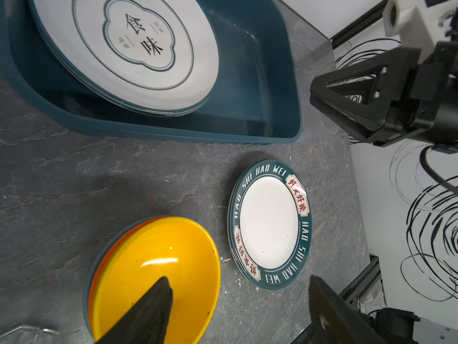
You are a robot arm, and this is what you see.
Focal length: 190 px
Query: Is the teal-rimmed plate located at [268, 209] beyond where the jaws end up after a 11 cm advance along their pointing direction?
Result: Yes.
Query: Distance from the jaw tips to the yellow bowl located at [171, 248] along the approach axis (cm)? Use a full sentence.
Result: Looking down the gripper's axis, the fingertips are behind the yellow bowl located at [171, 248] by 8.4 cm.
Query: What's the depth to the dark teal plastic bin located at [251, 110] (cm)? Use a full sentence.
Result: Seen from the camera, the dark teal plastic bin lies at a depth of 36.2 cm.
Query: Measure the sideways offset of the yellow bowl located at [171, 248] from the jaws. [cm] Use a full sentence.
Result: The lateral move that lines the hand up with the yellow bowl located at [171, 248] is 6.9 cm to the left.
Query: In the gripper's own coordinates, how far up or down is the dark teal plastic bin from its approach axis (cm)? Use a full sentence.
Result: According to the wrist camera, the dark teal plastic bin sits relative to the claw's center line at 2.7 cm up.
Query: How far left/right must the TCP travel to sit in line with the teal-rimmed plate located at [268, 209] (cm)? Use a full sentence.
Result: Laterally, the teal-rimmed plate located at [268, 209] lies away from the gripper tips by 5.5 cm to the right.
Query: Which side of the fingers is the dark teal plastic bin on, and how far over (cm)? Use a full sentence.
Result: I need to move sideways to line up with the dark teal plastic bin, and the move is 2.6 cm to the right.
